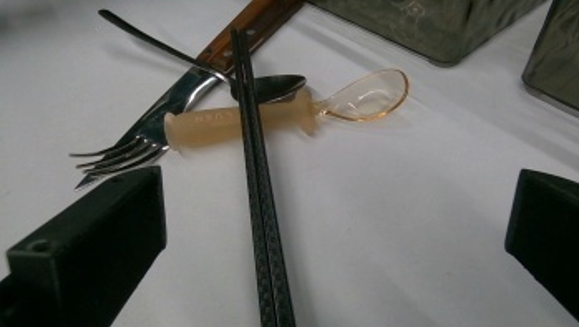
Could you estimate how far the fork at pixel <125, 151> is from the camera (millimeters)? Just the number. 199
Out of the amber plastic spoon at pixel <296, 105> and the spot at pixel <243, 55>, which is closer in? amber plastic spoon at pixel <296, 105>
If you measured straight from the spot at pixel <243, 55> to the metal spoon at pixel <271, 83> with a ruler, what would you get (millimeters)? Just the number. 35
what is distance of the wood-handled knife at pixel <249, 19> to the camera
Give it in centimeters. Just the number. 25.6
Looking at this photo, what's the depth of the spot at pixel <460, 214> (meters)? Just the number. 0.148
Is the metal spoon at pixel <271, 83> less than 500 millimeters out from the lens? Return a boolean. True
